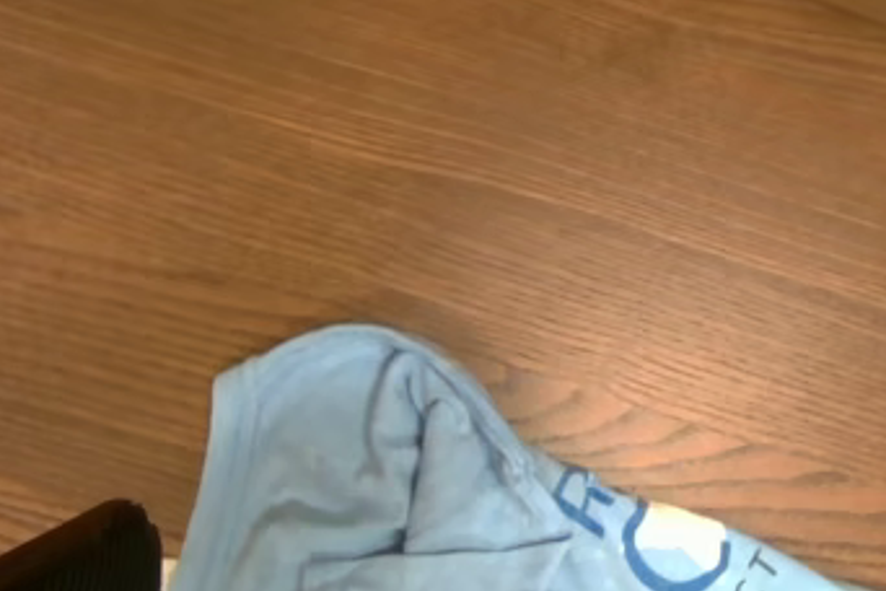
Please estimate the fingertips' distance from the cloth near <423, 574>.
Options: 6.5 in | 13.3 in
13.3 in
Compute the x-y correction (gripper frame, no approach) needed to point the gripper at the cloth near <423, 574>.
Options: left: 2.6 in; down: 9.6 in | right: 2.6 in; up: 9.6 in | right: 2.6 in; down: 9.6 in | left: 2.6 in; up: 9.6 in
left: 2.6 in; down: 9.6 in
